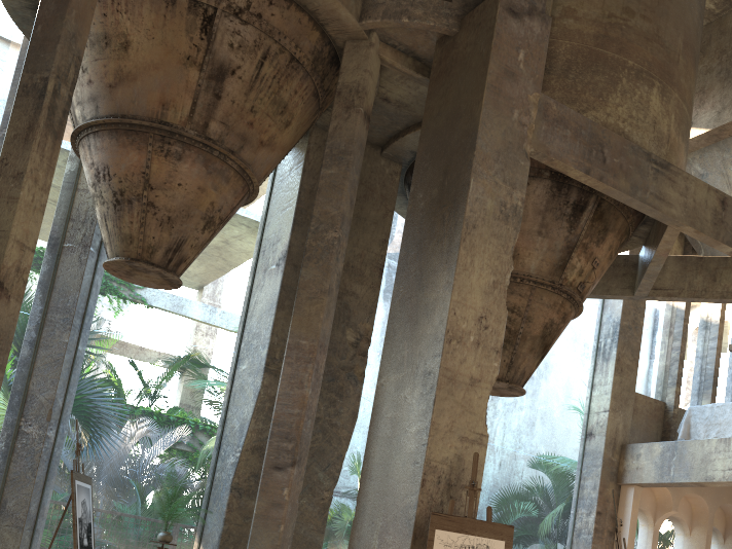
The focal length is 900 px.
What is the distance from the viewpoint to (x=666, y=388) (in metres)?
16.5

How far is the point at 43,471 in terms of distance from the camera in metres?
11.2

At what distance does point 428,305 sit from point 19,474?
603 cm

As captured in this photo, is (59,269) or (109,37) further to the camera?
(59,269)

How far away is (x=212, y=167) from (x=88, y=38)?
1640mm

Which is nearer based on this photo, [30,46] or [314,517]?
[30,46]

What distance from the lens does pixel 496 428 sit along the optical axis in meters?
57.2

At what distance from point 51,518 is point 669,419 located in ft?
106

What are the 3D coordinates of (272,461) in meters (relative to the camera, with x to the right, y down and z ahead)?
(-0.89, 1.76, 8.47)

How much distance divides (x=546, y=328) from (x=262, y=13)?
5.02 meters

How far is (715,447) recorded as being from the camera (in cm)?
1377

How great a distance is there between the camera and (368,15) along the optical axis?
9632 mm

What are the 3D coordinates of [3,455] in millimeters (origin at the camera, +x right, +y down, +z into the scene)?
(-14538, 7255, 36141)

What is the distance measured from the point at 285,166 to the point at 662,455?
7.79 meters

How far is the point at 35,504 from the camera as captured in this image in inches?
436

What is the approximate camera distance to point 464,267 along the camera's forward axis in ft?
26.5

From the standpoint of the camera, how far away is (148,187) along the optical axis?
9.37 metres

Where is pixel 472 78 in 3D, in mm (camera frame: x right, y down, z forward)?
(1006, -1804, 8896)

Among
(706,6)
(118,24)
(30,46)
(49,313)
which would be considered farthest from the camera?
(706,6)

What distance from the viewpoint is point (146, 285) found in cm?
1009

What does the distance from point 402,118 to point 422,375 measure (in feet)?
14.6

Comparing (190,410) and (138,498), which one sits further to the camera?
(190,410)

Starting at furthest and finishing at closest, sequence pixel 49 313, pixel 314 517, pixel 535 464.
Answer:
pixel 535 464 → pixel 49 313 → pixel 314 517
